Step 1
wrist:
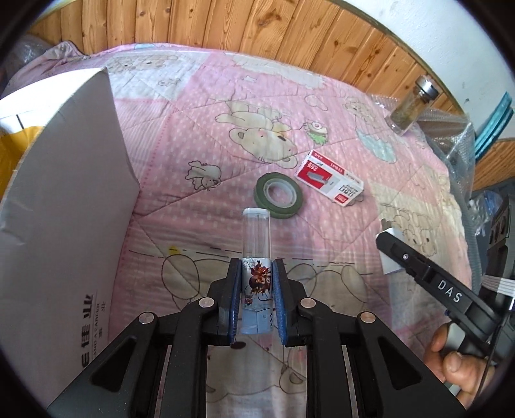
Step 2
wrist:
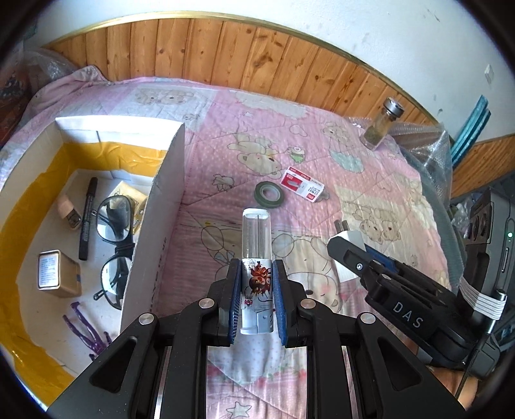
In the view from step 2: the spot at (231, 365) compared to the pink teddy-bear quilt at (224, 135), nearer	spot at (231, 365)
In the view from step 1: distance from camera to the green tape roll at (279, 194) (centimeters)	19.1
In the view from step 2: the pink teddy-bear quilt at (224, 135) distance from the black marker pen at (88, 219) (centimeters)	29.5
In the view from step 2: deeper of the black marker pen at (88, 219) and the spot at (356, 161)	spot at (356, 161)
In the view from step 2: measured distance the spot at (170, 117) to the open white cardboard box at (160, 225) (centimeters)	31.4
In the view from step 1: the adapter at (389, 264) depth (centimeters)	15.6
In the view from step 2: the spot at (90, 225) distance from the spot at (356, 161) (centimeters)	58.4
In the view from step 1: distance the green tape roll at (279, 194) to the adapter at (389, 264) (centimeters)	13.2
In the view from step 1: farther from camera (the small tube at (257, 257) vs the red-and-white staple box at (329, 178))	red-and-white staple box
